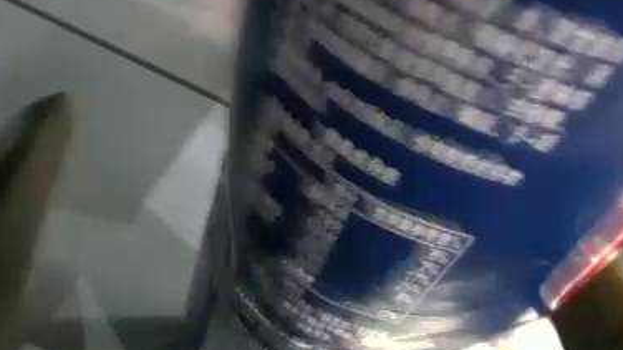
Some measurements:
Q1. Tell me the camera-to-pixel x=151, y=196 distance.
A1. 237 mm

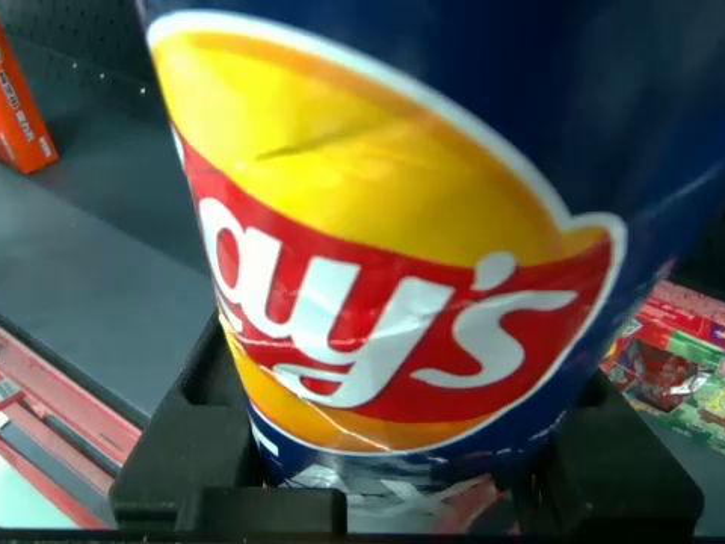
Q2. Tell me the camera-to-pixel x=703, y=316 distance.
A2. 306 mm

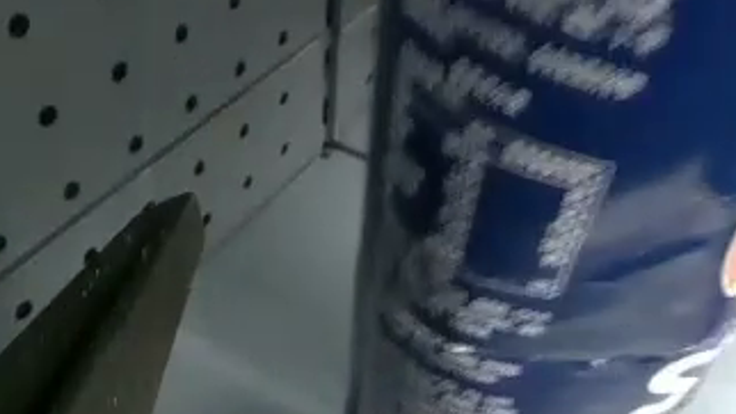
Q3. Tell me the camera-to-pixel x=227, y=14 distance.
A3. 244 mm

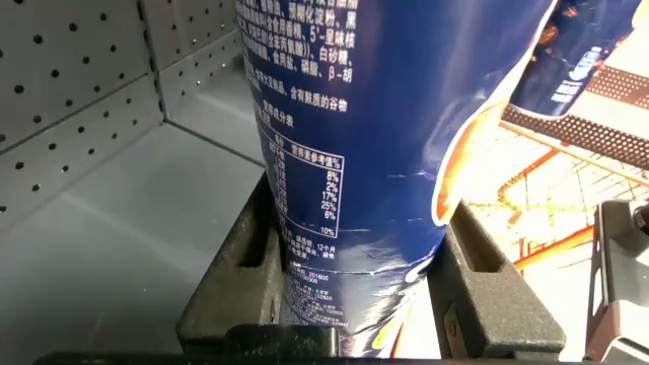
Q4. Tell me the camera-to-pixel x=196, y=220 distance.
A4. 271 mm

